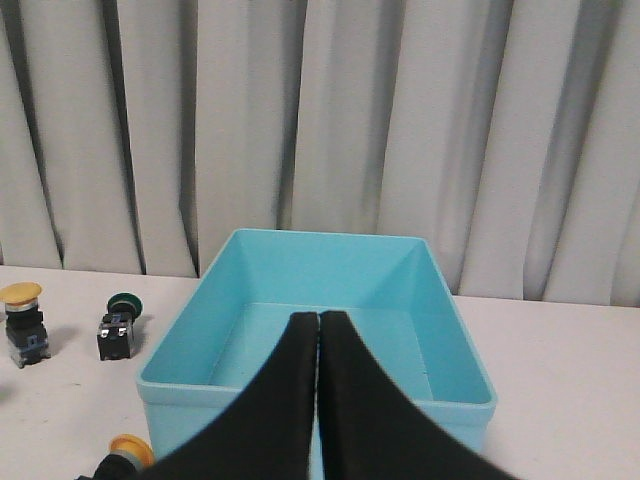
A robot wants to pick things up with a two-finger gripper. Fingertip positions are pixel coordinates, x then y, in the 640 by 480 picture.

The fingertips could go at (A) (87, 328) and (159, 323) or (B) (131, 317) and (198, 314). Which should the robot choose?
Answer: A

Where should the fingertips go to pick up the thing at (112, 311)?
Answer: [[91, 333], [151, 329]]

